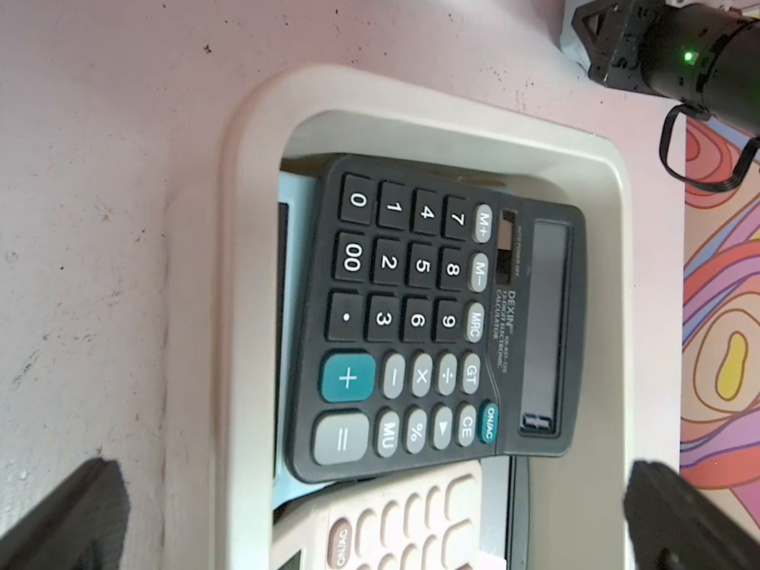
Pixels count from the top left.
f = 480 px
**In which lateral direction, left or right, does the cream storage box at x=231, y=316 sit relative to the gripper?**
left

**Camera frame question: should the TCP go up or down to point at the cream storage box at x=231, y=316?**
up

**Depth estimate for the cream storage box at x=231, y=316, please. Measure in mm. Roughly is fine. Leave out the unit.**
113

